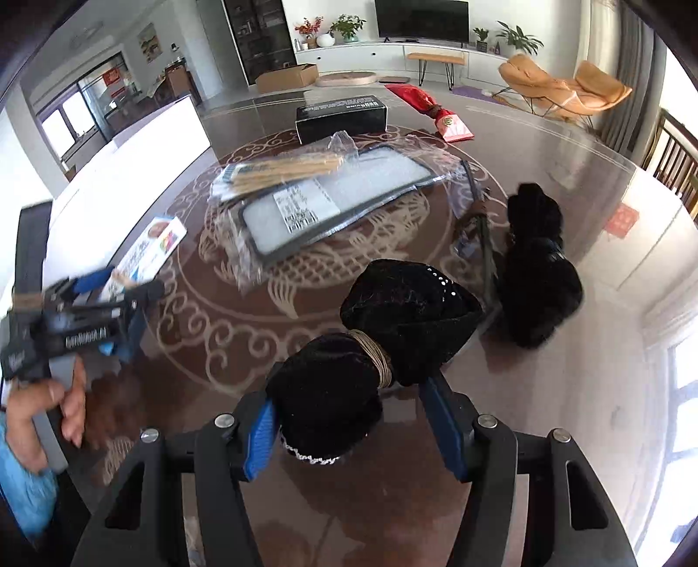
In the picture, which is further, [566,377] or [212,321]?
[212,321]

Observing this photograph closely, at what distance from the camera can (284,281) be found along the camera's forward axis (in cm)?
17.9

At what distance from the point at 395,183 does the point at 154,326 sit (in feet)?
0.73

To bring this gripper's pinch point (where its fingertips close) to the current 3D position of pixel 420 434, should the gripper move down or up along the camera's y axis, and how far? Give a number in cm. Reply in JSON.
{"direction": "down", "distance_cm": 3.0}

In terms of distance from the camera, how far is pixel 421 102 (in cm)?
25.8

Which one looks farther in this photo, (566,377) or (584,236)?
(584,236)

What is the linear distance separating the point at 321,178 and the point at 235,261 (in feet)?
0.33

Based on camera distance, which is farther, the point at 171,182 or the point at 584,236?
the point at 171,182

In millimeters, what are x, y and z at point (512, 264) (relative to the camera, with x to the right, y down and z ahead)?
(85, -20, 129)

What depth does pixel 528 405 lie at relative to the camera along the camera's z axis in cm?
12.0

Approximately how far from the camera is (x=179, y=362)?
0.15 m

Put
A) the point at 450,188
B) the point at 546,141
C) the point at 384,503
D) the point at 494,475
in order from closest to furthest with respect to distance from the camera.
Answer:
the point at 494,475 < the point at 384,503 < the point at 450,188 < the point at 546,141

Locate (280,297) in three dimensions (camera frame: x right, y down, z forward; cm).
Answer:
(-4.9, -0.3, 17.3)

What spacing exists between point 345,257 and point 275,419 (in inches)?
4.74

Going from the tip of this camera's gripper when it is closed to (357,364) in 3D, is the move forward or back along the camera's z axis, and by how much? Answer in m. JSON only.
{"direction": "back", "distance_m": 0.033}

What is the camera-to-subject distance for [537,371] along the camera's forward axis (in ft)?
0.42

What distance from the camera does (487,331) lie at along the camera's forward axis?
146 millimetres

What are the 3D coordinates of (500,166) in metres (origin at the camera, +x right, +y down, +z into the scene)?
(0.157, -0.147, 0.240)

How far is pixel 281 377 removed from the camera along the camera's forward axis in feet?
0.32

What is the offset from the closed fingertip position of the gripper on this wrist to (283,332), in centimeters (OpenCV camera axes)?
(-4.5, -1.8, 3.1)

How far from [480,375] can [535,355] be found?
0.04 meters

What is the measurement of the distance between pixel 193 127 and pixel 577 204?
49.4 centimetres

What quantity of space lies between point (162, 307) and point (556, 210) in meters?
0.29

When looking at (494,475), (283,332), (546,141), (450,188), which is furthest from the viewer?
(546,141)

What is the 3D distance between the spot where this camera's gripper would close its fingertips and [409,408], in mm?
32

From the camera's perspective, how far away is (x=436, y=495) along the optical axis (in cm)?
10.5

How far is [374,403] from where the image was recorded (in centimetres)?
10.1
